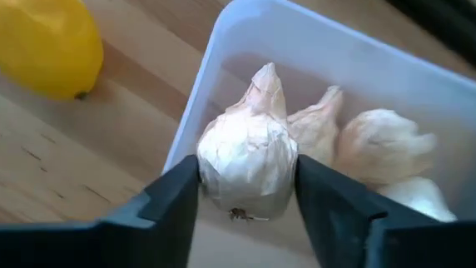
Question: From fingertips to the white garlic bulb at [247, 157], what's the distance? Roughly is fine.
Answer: 21 mm.

